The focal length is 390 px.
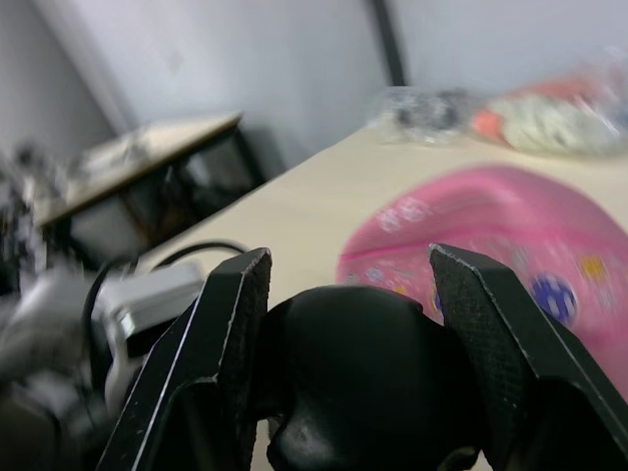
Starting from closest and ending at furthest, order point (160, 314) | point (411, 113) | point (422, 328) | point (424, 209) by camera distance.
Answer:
1. point (422, 328)
2. point (160, 314)
3. point (424, 209)
4. point (411, 113)

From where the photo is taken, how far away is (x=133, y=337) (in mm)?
165

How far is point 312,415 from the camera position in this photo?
0.209 feet

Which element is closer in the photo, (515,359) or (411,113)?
(515,359)

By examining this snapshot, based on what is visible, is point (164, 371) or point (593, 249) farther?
point (593, 249)

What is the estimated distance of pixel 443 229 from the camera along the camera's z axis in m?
0.217

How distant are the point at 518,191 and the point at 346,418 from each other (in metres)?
0.175

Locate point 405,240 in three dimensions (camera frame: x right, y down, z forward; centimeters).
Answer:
(5.3, 0.3, 22.8)

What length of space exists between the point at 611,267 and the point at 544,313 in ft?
0.440

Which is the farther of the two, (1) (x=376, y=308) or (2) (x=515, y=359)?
(1) (x=376, y=308)

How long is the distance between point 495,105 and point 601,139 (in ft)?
0.527

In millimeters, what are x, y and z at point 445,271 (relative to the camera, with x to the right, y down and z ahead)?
(30, 8, 89)

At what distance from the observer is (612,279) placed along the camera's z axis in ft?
0.539

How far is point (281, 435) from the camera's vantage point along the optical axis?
6.6 centimetres

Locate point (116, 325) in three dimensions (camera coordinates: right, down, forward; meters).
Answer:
(-0.086, 0.039, 0.168)

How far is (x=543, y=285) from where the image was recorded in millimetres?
186

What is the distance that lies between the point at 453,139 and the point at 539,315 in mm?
629

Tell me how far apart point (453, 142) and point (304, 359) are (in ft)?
2.100

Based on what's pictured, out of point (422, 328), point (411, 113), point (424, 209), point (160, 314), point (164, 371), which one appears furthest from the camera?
point (411, 113)

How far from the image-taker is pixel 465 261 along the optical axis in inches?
3.07

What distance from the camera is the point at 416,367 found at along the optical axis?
2.74 inches

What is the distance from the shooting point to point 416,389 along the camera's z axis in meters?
0.066
